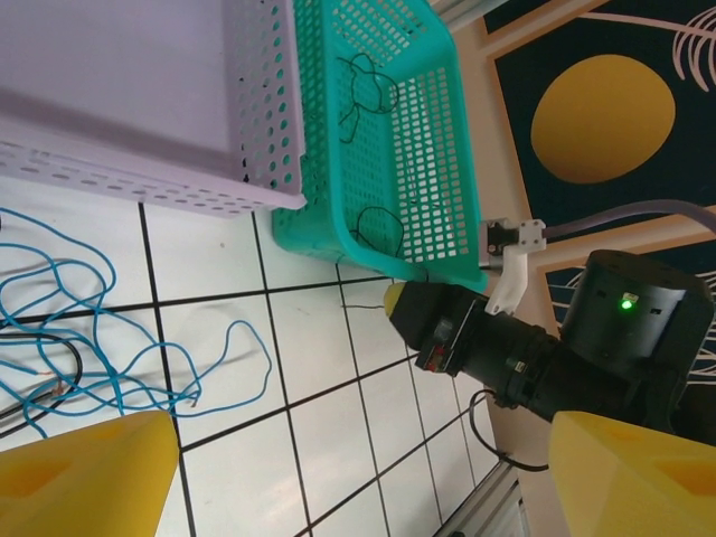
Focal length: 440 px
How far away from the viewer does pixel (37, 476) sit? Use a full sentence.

Pixel (37, 476) is at a depth of 7.2 centimetres.

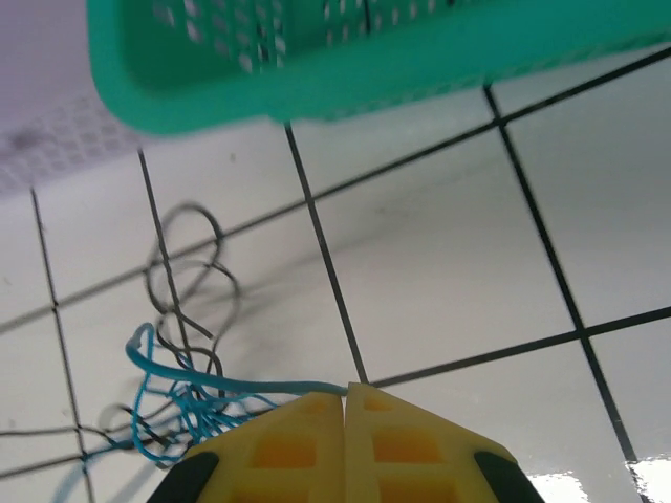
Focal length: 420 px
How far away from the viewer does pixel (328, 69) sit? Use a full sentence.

Pixel (328, 69) is at a depth of 10.7 centimetres.

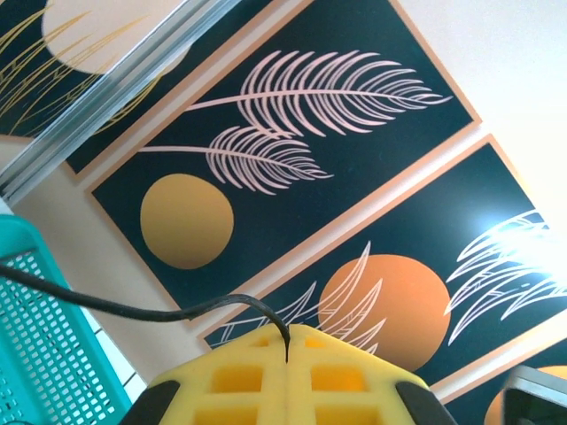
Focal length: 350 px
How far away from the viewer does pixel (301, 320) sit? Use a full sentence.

Pixel (301, 320) is at a depth of 64.1 centimetres.

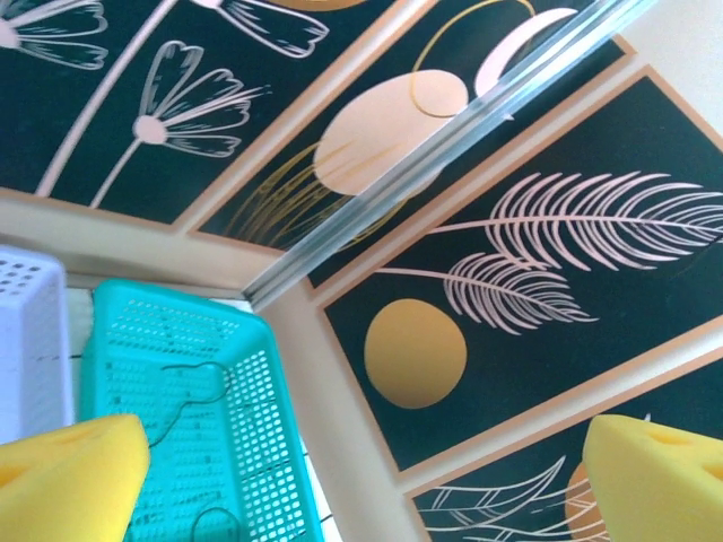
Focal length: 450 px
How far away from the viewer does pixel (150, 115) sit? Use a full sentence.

Pixel (150, 115) is at a depth of 45.6 centimetres.

